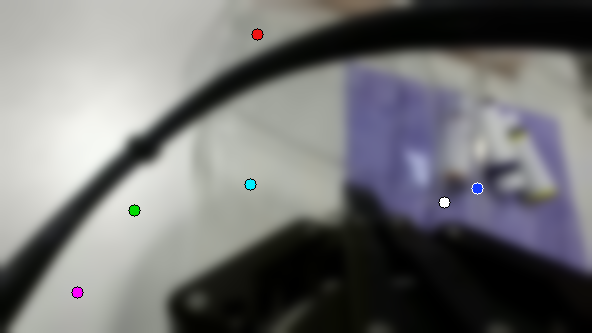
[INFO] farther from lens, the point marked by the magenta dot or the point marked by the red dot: The point marked by the red dot
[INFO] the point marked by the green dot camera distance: 7.2 in
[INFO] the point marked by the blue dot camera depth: 11.0 in
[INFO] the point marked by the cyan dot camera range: 8.3 in
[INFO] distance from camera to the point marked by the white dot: 10.4 in
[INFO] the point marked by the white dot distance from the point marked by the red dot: 7.4 in
